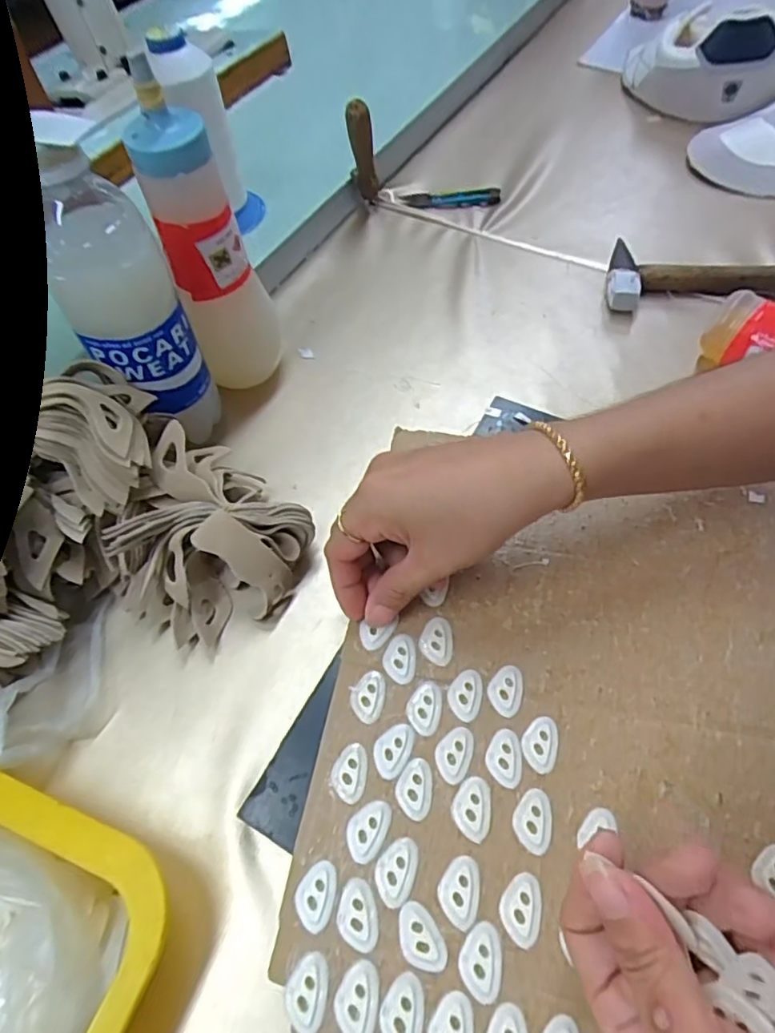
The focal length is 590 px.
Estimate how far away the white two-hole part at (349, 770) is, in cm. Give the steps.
Opposite edges: (356, 743), (343, 801)
True size: about 2.9 cm
Size in the image = sqrt((356 - 343)^2 + (801 - 743)^2) = 59 px
Distance = focal length * true size / size in the image = 590 * 2.9 / 59 = 29.0 cm
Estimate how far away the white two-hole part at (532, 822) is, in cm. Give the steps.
Opposite edges: (534, 788), (534, 855)
True size: about 3.1 cm
Size in the image = 855 - 788 = 67 px
Distance = focal length * true size / size in the image = 590 * 3.1 / 67 = 27.3 cm
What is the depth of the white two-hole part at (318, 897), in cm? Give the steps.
Opposite edges: (326, 860), (312, 934)
True size: about 3.3 cm
Size in the image = sqrt((326 - 312)^2 + (934 - 860)^2) = 75 px
Distance = focal length * true size / size in the image = 590 * 3.3 / 75 = 26.0 cm
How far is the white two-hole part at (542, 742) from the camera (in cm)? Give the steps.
Opposite edges: (540, 716), (540, 774)
True size: about 2.8 cm
Size in the image = 774 - 716 = 58 px
Distance = focal length * true size / size in the image = 590 * 2.8 / 58 = 28.5 cm
